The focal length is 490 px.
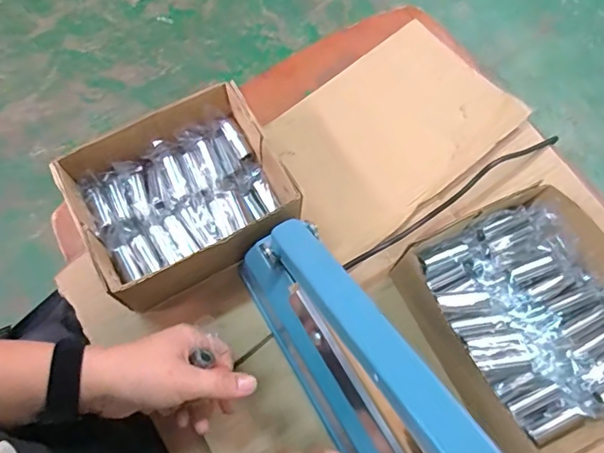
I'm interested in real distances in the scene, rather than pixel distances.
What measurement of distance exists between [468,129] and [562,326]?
0.762 feet

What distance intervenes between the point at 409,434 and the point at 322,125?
34.1cm

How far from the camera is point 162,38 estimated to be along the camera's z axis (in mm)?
1261

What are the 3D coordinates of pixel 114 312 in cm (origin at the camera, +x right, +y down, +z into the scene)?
(-18.6, 8.5, 47.4)

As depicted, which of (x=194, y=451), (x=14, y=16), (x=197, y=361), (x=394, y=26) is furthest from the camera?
(x=14, y=16)

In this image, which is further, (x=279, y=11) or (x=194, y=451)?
(x=279, y=11)

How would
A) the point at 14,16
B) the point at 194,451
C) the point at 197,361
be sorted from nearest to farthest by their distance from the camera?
the point at 197,361, the point at 194,451, the point at 14,16

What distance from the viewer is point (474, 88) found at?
581mm

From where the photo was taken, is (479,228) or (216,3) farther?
(216,3)

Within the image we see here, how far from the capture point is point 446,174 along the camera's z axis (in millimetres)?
534

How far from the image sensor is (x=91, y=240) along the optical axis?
421 millimetres

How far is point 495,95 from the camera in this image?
0.572m

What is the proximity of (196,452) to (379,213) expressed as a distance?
0.961ft

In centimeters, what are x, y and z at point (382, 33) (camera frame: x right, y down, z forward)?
(9.8, -23.5, 59.9)

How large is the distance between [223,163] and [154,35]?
36.57 inches

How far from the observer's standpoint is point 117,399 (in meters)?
0.347

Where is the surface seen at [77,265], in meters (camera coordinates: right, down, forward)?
(-0.230, 0.040, 0.490)

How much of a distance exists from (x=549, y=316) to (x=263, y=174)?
0.296m

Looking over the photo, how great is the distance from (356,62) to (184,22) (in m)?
0.863

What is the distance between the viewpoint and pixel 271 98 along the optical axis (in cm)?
56.0

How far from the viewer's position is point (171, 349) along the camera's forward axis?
14.71 inches

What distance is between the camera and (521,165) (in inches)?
21.58
